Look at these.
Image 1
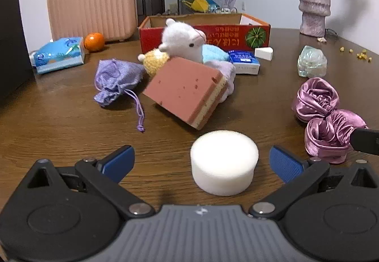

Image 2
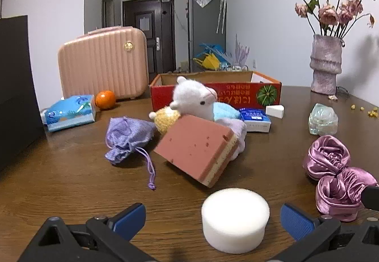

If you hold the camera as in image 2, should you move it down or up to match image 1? down
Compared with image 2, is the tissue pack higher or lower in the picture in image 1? higher
